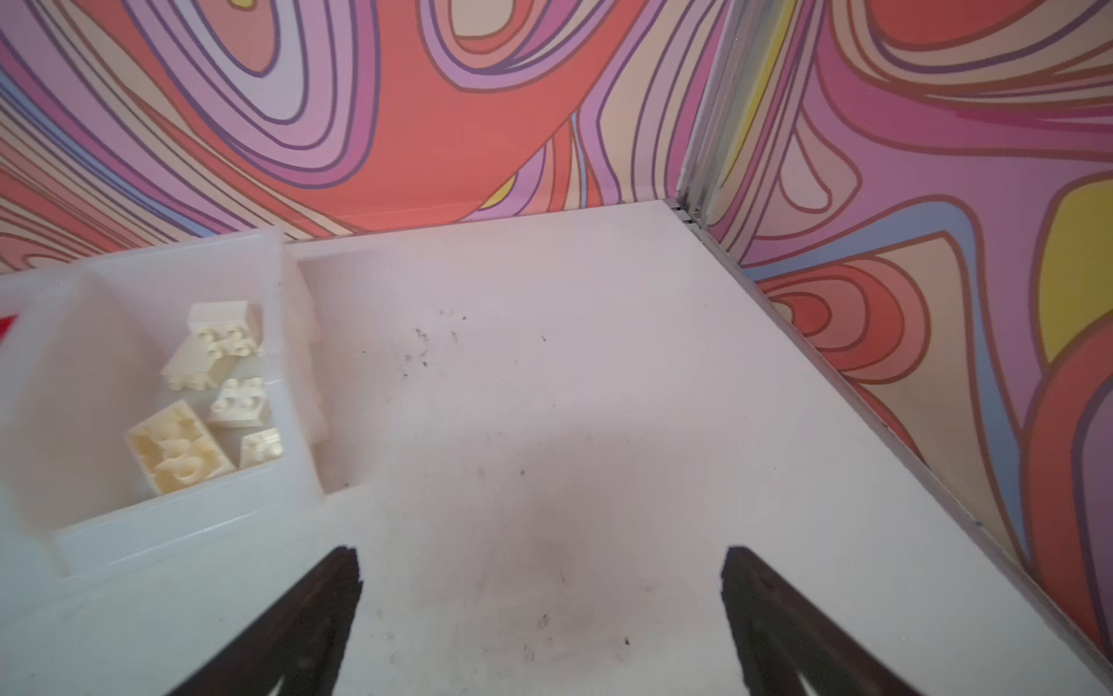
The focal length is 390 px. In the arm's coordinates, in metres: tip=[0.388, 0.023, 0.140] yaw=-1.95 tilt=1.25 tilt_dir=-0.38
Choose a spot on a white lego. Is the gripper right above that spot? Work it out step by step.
White lego: pixel (179, 455)
Where the gripper would land: (528, 662)
Offset right in the picture ≈ -0.204 m
Offset up in the picture ≈ 0.089 m
Picture right, in the arm's axes = (cos(yaw), sin(yaw)) = (cos(-1.95), sin(-1.95)) = (-0.370, -0.929)
Picture up, in the arm's axes = (-sin(yaw), cos(yaw)) = (0.929, -0.370)
Move = offset right × picture right + offset up × picture up = -0.204 × (-0.370, -0.929) + 0.089 × (0.929, -0.370) = (0.158, 0.157) m
Goal = tip + move = (0.388, 0.023) + (0.158, 0.157) = (0.546, 0.180) m
Length of the move = √(0.158² + 0.157²) = 0.223 m
Lined up (within 0.02 m)? 0.223 ≥ 0.02, so no
